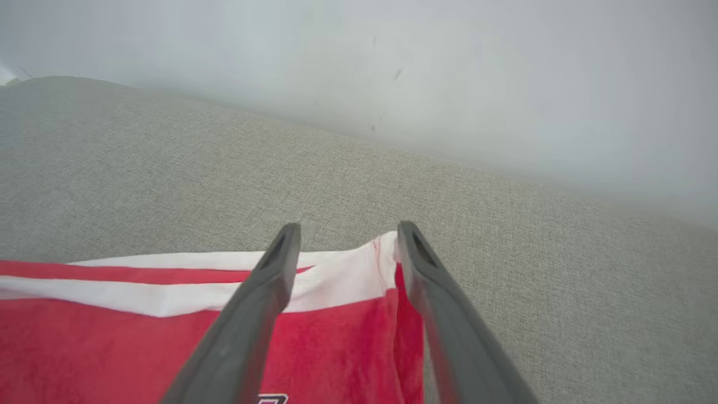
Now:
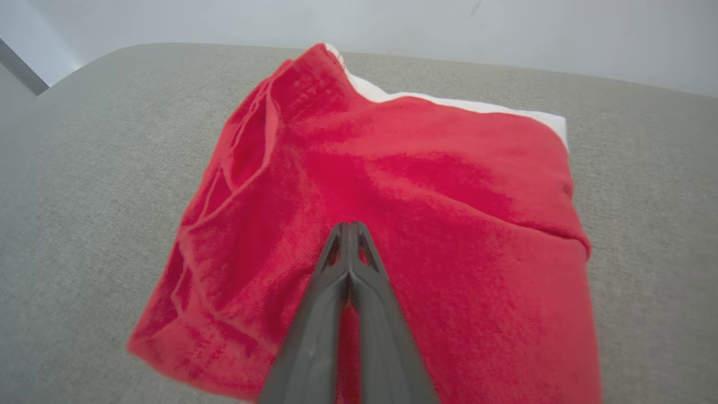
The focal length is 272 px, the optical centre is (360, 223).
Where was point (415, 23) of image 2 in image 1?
[335, 91]
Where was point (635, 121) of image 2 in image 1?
[474, 284]
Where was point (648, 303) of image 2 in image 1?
out of view
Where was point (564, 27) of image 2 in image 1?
[473, 115]
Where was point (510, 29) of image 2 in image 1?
[424, 109]
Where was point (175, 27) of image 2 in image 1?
[96, 54]
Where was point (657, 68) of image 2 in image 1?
[559, 159]
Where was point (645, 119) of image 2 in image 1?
[485, 282]
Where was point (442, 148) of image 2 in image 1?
hidden
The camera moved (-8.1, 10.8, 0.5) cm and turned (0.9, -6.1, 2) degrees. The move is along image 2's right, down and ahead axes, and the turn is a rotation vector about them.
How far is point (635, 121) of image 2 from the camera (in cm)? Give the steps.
In image 1: (474, 284)
Lens distortion: too large to triangulate
Depth ~ 16.9 cm
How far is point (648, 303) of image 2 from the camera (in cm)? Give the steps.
In image 1: out of view, so can't triangulate
Depth ~ 10.9 cm
